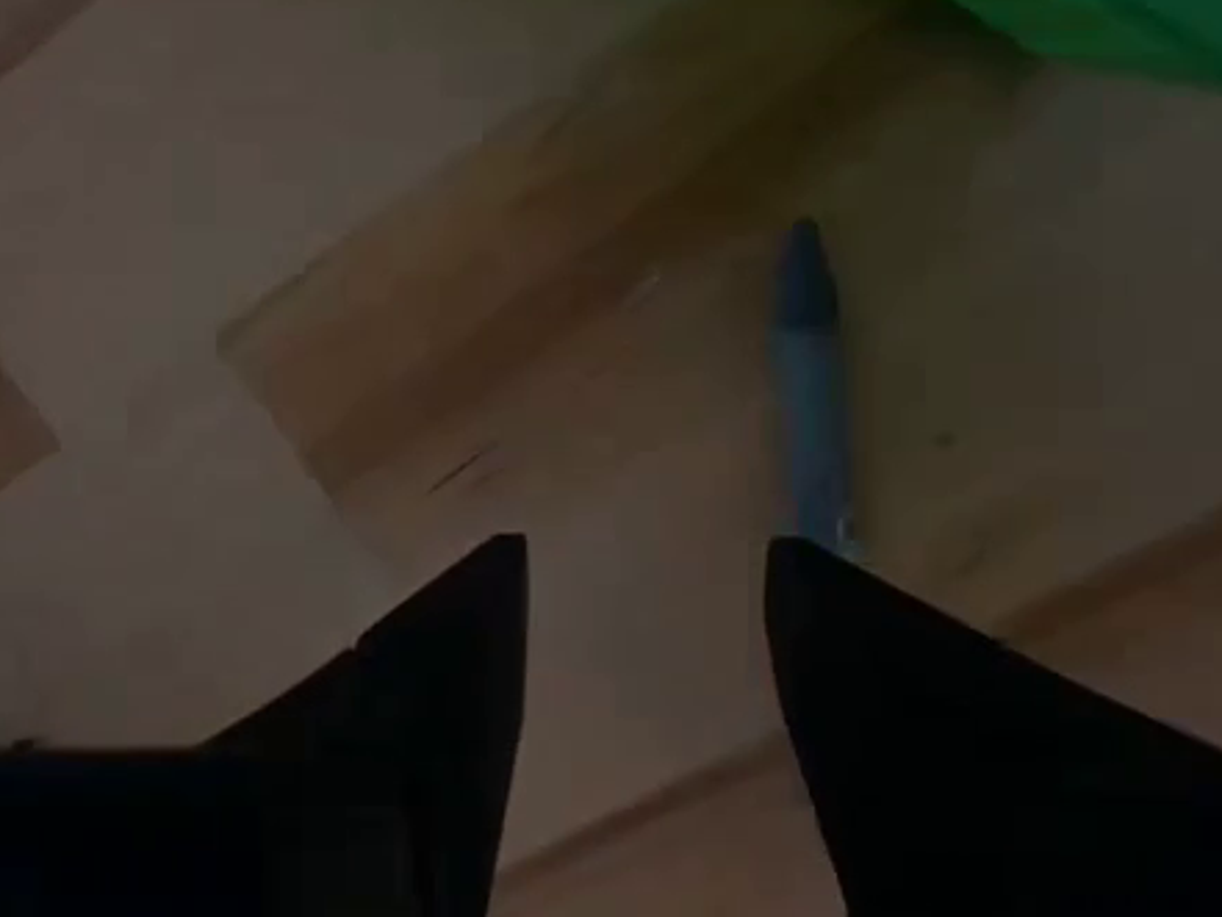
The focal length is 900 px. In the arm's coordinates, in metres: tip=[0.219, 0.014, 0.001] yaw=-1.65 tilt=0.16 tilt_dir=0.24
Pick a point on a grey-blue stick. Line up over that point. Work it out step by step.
Grey-blue stick: at (810, 394)
Where the gripper would land: (655, 536)
Gap right in the picture ≈ 0.019 m
Gap up in the picture ≈ 0.022 m
Picture right, in the arm's axes = (cos(yaw), sin(yaw)) = (cos(-1.65), sin(-1.65)) = (-0.079, -0.997)
Picture up, in the arm's axes = (-sin(yaw), cos(yaw)) = (0.997, -0.079)
Move = gap right × picture right + gap up × picture up = 0.019 × (-0.079, -0.997) + 0.022 × (0.997, -0.079) = (0.020, -0.021) m
Target = tip + move = (0.219, 0.014) + (0.020, -0.021) = (0.239, -0.007) m
Distance to move = √(0.020² + (-0.021)²) = 0.029 m
Lined up to begin with (within 0.02 m)? 0.029 ≥ 0.02, so no
